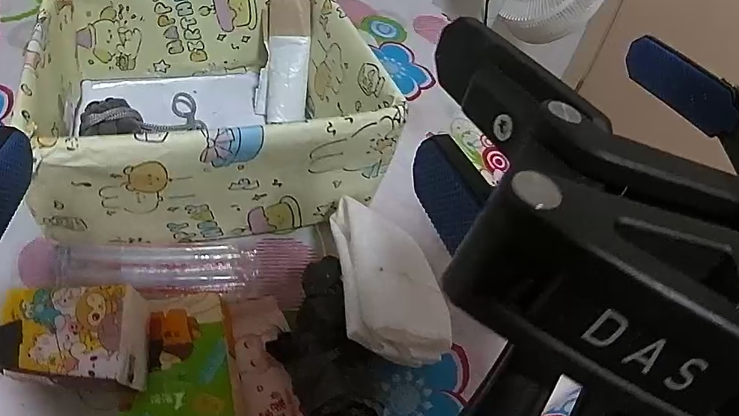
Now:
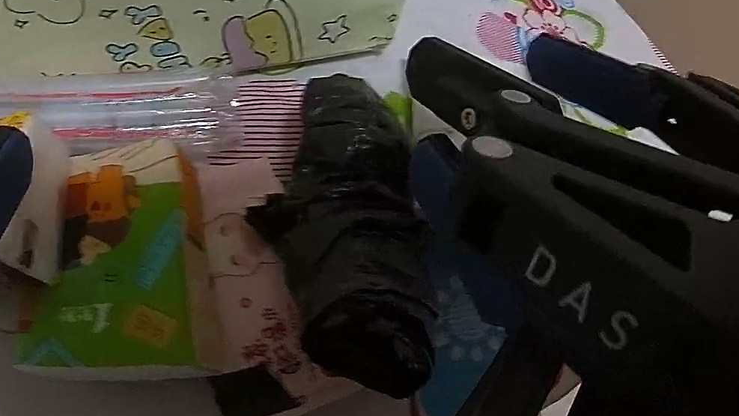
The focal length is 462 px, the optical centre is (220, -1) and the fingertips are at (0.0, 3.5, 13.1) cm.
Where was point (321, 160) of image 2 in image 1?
[315, 317]
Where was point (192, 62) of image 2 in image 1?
[224, 231]
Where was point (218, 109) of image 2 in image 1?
[245, 274]
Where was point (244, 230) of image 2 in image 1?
[260, 346]
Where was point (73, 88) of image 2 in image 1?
[144, 255]
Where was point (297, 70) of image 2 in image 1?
[296, 230]
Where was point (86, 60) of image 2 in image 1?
[151, 231]
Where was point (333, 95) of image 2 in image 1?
[324, 277]
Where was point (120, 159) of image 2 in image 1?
[184, 305]
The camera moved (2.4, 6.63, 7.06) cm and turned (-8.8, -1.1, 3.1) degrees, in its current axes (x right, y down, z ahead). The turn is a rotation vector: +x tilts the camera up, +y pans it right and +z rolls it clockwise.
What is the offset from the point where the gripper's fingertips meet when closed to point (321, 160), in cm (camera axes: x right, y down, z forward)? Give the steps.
In image 1: (315, 317)
Lens distortion: too large to triangulate
Estimated depth: about 12.8 cm
Right of the camera: about 3.0 cm
Down from the camera: about 4.7 cm
Offset = (right, down, depth) - fingertips = (3.0, 4.7, 12.8) - (0.0, 3.5, 13.1) = (3.0, 1.2, -0.3) cm
Between the fingers? maybe
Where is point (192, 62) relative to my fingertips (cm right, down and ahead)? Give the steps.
In image 1: (224, 231)
Lens distortion: too large to triangulate
Estimated depth: about 18.2 cm
Right of the camera = (x - centre x) * depth / focal length = (192 - 220) * 18.2 / 462 = -1.1 cm
Down from the camera = (y - centre y) * depth / focal length = (62 - (-1)) * 18.2 / 462 = 2.5 cm
Offset = (right, down, depth) - fingertips = (-1.1, 2.5, 18.2) - (0.0, 3.5, 13.1) = (-1.1, -1.0, 5.1) cm
Between the fingers? no
